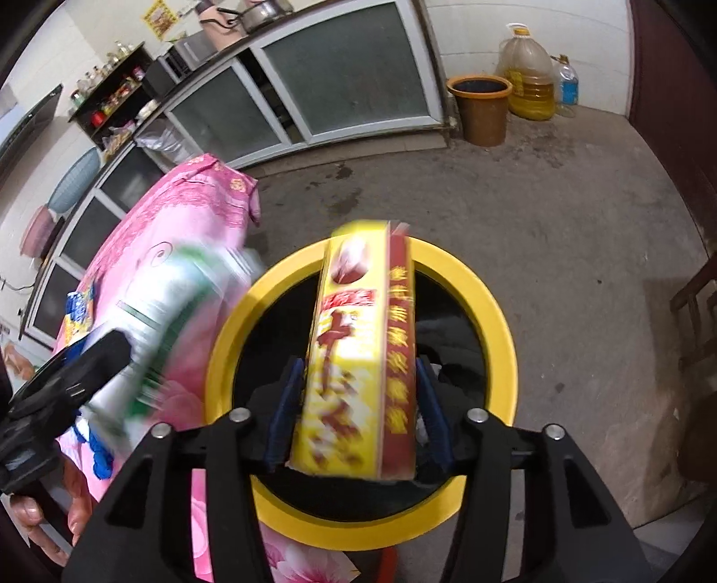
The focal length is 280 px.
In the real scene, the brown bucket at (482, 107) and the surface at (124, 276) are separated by 118.6 cm, point to point.
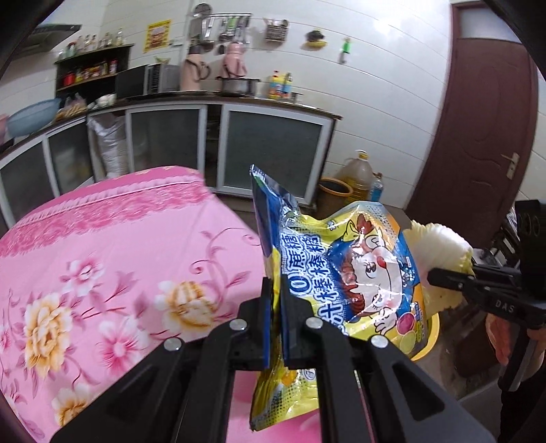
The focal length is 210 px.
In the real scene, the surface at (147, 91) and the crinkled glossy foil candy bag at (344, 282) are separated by 167.1 cm, point to point.
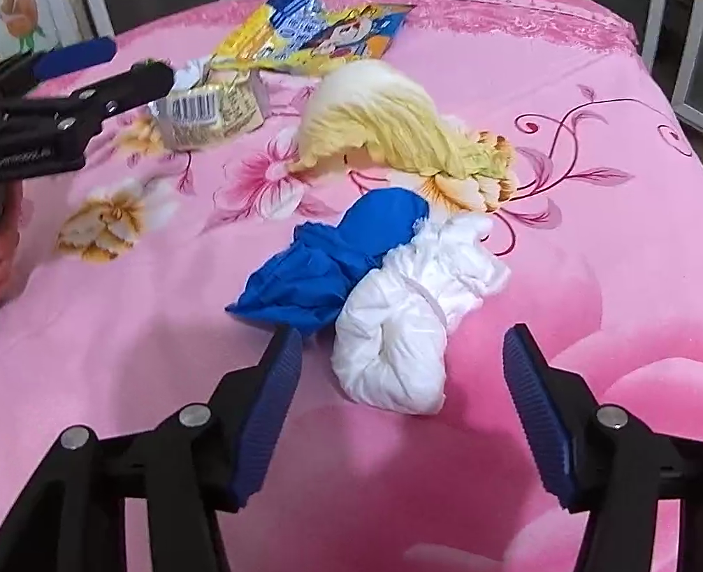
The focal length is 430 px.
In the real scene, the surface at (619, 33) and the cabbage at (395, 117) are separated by 37.2 cm, point to point.
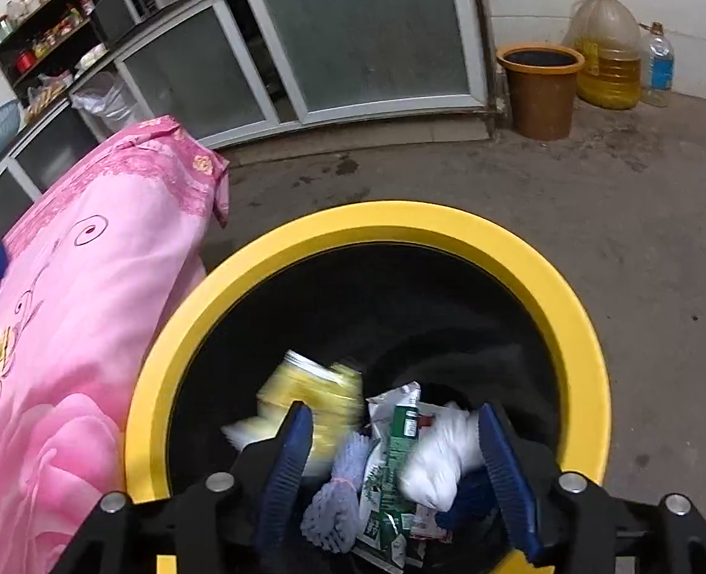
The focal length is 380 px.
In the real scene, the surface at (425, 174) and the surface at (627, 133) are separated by 72.8 cm, point to point.
